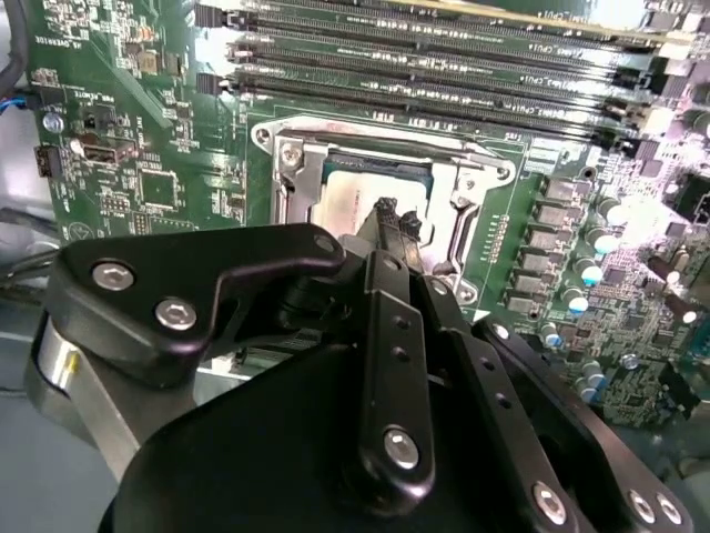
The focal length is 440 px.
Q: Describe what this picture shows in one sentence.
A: A black robotic gripper reaches over a green computer motherboard, with its fingertips at the processor socket near a row of long black memory slots.
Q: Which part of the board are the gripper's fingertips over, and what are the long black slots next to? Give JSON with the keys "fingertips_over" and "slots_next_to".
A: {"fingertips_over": "the processor in its metal-framed socket", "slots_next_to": "the processor socket"}
Q: Which is the more distant of the spot at pixel (x=586, y=193) and the spot at pixel (x=649, y=499)?
A: The spot at pixel (x=586, y=193).
Q: the depth at the spot at pixel (x=40, y=508)?
A: Approximately 6.2 inches.
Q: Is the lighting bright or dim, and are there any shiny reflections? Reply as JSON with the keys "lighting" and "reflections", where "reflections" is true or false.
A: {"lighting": "bright", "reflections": true}
Q: What's the depth of the spot at pixel (x=440, y=93) in this frame?
A: Approximately 6.2 inches.
Q: What distance separates the chip at (x=346, y=202) from the camera?
A: Approximately 6.8 inches.
